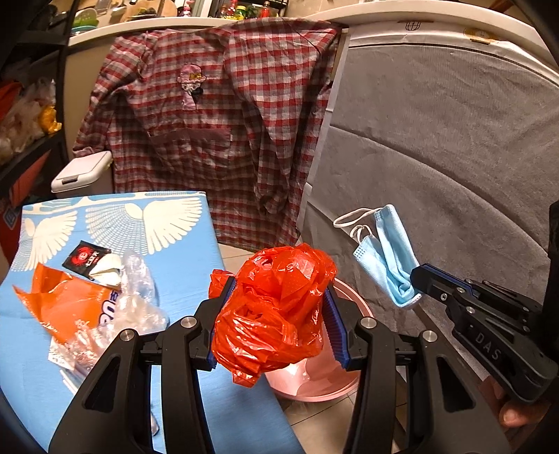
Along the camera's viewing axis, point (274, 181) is 57.1 centimetres out.
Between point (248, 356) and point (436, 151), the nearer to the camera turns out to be point (248, 356).
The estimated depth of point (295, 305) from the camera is 9.8 centimetres.
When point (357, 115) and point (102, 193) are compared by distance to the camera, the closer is point (357, 115).
